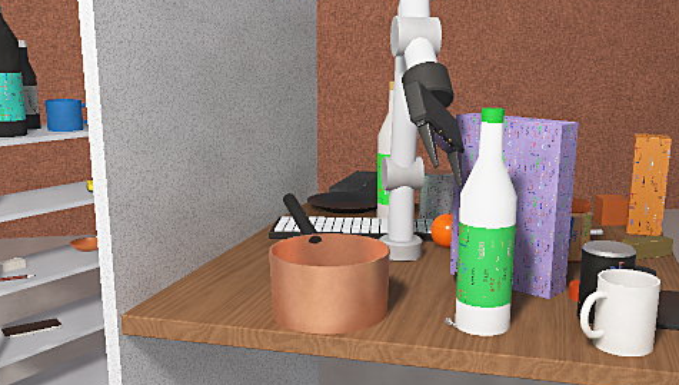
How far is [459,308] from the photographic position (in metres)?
0.976

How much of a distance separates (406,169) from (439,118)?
254 mm

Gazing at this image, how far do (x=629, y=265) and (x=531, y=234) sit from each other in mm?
177

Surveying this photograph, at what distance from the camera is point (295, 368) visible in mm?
1762

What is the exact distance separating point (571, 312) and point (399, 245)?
348mm

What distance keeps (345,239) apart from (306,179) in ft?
2.175

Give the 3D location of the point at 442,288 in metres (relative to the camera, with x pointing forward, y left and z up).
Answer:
(1.148, -0.165, -0.154)

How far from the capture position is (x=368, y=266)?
0.968 m

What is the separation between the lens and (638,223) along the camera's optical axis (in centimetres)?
146.7

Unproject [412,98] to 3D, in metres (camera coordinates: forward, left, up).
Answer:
(0.989, -0.100, 0.129)

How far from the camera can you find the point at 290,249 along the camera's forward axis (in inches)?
42.98

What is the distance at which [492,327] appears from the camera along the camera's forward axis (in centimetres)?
95.6

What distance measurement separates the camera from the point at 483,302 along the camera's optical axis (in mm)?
949

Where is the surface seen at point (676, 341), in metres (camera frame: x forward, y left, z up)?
(0.928, -0.453, -0.200)

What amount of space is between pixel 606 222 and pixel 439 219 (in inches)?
17.34

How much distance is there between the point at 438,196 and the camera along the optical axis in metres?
1.543

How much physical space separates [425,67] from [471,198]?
0.725 feet

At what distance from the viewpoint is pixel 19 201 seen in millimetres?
2018
